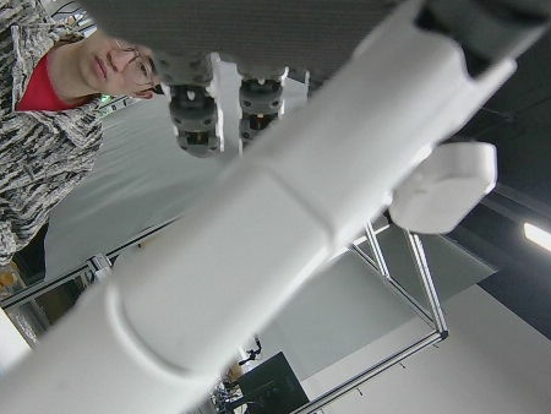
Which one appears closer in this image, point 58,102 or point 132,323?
point 132,323

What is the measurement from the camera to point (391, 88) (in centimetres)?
8.0

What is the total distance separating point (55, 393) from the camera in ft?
0.231

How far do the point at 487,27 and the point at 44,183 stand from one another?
1214 millimetres

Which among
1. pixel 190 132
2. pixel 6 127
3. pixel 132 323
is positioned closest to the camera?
pixel 132 323

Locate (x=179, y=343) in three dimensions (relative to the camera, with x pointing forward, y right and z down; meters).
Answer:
(0.073, -0.012, 0.018)

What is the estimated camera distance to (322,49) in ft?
0.350

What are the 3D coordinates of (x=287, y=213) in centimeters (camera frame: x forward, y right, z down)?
(7.6, 0.2, 0.1)

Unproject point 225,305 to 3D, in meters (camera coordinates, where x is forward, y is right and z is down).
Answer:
(0.075, -0.007, 0.013)

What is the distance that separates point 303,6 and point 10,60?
113.2 cm

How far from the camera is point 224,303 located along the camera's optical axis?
0.245ft

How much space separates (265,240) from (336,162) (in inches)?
0.57

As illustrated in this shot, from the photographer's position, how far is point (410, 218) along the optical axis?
16.2cm

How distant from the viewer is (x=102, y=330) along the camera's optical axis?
0.073 metres

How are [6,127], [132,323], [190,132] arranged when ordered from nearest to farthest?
[132,323] → [190,132] → [6,127]

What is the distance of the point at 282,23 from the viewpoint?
10.0 centimetres

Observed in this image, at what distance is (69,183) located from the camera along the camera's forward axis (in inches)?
48.28

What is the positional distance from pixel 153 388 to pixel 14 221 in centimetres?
120.4

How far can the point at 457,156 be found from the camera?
141mm

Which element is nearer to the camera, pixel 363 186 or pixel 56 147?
pixel 363 186

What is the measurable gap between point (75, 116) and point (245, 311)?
3.960 feet
